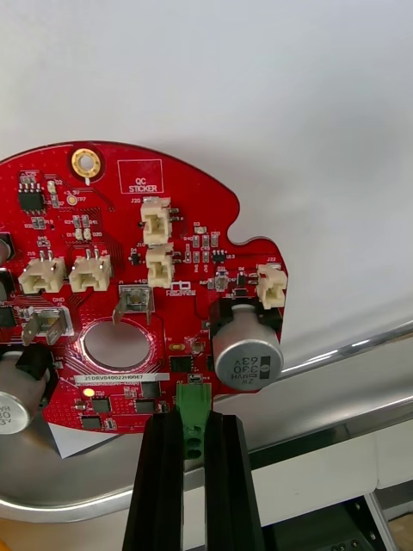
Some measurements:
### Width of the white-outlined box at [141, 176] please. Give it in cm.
Just about 1.1 cm.

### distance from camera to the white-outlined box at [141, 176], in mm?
Estimated at 86 mm.

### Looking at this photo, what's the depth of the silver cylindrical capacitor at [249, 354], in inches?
That's 3.5 in.

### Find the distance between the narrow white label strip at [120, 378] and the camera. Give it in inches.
4.4 in.

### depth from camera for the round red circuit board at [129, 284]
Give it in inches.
That's 3.9 in.

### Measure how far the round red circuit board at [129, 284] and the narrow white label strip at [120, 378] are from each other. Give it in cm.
approx 3.5 cm

